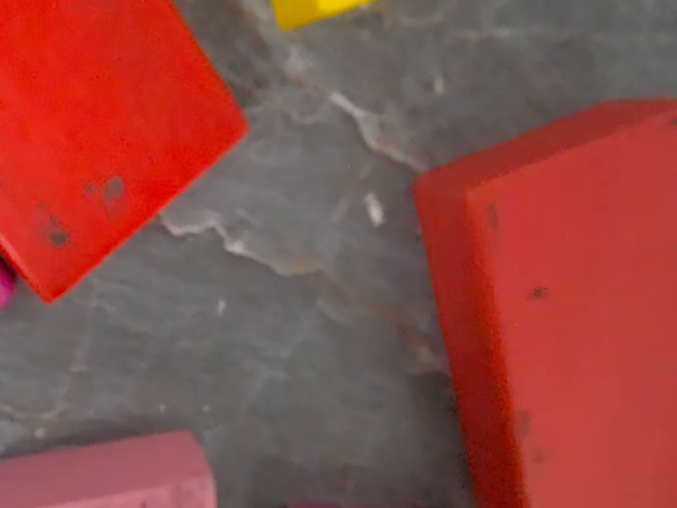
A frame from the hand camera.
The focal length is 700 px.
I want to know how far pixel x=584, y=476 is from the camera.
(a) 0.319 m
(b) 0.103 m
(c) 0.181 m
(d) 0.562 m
b
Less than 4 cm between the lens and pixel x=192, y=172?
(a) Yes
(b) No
b
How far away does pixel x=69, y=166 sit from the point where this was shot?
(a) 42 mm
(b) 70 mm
b
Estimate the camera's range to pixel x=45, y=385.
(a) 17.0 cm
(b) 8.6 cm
b
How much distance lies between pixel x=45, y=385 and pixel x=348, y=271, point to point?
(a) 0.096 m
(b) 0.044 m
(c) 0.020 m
b
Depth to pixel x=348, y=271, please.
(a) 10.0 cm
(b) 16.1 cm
a
